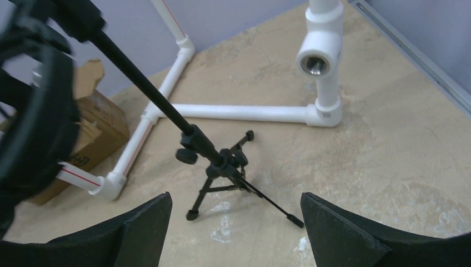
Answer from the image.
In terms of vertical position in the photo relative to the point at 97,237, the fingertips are further up.
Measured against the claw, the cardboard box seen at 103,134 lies left.
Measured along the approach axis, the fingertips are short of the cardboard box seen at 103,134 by 27.0 centimeters.
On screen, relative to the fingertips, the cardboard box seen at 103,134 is higher.
